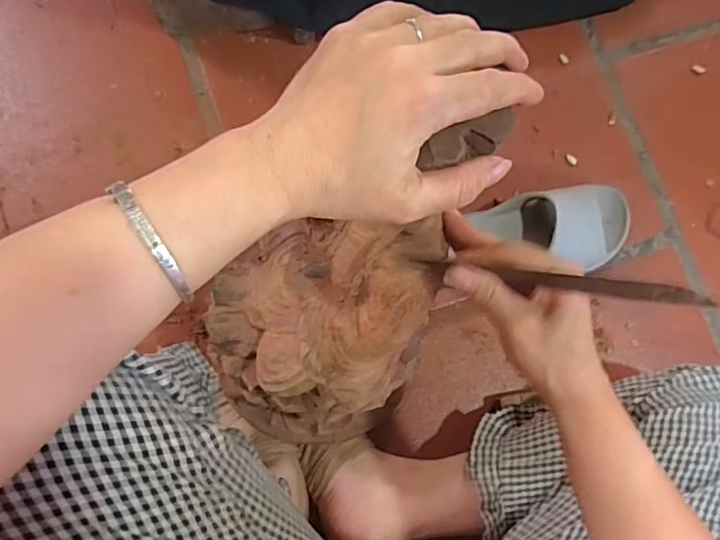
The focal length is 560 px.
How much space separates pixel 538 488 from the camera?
526mm

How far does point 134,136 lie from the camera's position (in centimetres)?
71.0

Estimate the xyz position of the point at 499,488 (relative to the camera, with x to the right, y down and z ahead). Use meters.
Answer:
(0.137, 0.213, 0.526)

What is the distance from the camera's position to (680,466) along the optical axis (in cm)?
46.1

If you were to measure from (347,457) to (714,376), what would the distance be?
37.3 cm

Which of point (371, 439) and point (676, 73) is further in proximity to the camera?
point (676, 73)

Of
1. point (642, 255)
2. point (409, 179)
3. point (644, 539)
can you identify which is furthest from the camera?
point (642, 255)

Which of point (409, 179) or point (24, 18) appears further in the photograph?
point (24, 18)

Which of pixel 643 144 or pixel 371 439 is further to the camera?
pixel 643 144

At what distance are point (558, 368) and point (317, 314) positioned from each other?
197mm

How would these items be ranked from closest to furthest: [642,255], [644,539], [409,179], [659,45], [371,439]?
[409,179], [644,539], [371,439], [642,255], [659,45]

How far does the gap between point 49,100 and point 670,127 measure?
0.792 meters

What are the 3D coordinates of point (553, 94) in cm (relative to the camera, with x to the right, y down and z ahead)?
(25.5, -22.8, 73.3)

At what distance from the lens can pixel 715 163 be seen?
2.343ft

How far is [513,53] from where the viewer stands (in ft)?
0.963

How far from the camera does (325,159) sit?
0.837ft

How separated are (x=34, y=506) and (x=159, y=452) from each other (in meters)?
0.061

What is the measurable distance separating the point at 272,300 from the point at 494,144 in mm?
267

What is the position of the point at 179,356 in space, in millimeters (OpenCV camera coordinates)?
(-163, 79, 508)

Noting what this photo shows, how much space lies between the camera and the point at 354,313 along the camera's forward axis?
43.9 centimetres

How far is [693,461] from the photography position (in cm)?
46.3

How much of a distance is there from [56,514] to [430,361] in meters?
0.446

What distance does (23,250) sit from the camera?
21.2 centimetres
